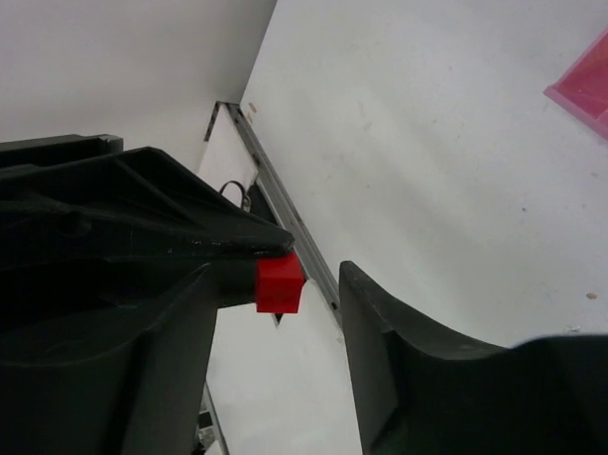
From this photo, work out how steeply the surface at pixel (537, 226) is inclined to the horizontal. Approx. 0°
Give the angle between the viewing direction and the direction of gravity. Approx. 55°
